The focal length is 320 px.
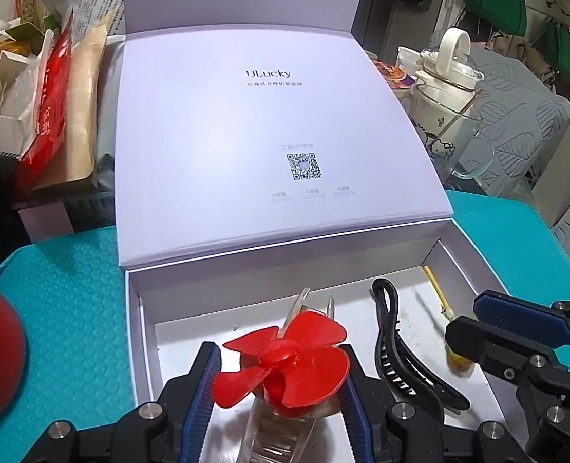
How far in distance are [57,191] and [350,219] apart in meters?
0.206

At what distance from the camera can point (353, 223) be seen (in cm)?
18.3

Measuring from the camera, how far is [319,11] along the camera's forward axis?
258 millimetres

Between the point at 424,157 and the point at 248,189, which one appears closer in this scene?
the point at 248,189

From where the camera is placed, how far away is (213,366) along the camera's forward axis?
101 mm

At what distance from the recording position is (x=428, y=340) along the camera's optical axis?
199mm

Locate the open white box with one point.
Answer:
(144, 358)

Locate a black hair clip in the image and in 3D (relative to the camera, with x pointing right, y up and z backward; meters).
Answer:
(407,362), at (0.075, -0.077, -0.168)

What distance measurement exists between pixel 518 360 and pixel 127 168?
8.43 inches

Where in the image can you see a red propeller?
(285, 367)

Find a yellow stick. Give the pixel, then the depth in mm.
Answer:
[440, 294], 224 mm

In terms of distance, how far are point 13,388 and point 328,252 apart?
0.220 meters

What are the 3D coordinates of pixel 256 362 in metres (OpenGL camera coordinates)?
(-0.010, -0.046, -0.105)

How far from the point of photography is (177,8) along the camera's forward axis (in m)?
0.217

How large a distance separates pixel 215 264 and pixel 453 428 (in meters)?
0.133

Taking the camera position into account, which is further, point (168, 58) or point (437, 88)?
point (437, 88)

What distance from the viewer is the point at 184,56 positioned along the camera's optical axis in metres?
0.212

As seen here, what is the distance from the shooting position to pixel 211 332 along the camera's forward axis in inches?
7.21

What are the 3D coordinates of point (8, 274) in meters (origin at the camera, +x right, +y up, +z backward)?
(-0.220, -0.026, -0.178)

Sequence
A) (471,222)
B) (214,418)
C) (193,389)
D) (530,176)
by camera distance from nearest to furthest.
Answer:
1. (193,389)
2. (214,418)
3. (471,222)
4. (530,176)

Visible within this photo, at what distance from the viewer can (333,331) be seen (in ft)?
0.364
